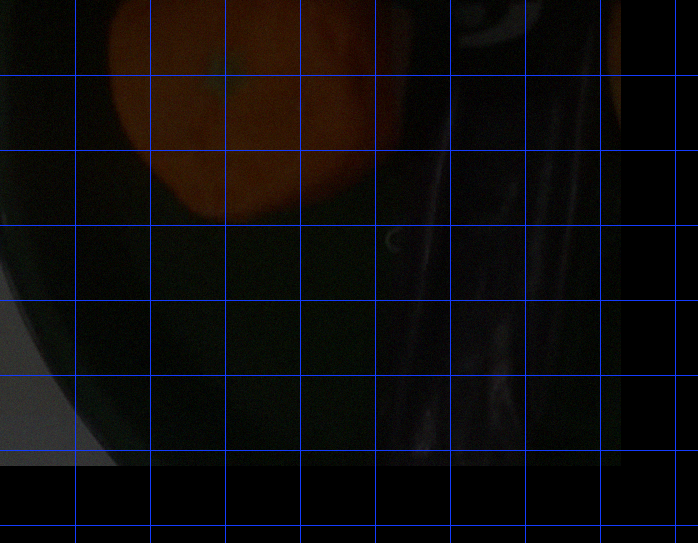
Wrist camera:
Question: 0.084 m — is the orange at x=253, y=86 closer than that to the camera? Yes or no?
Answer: No.

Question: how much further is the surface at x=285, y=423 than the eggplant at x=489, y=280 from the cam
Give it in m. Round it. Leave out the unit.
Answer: 0.04

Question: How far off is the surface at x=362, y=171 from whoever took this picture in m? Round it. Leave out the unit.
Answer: 0.22

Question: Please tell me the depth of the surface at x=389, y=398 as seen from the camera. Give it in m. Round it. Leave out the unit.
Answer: 0.23

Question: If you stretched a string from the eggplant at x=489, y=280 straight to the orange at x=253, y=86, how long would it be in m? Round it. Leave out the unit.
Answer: 0.06

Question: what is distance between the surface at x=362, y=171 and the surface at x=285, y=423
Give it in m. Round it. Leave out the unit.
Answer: 0.07

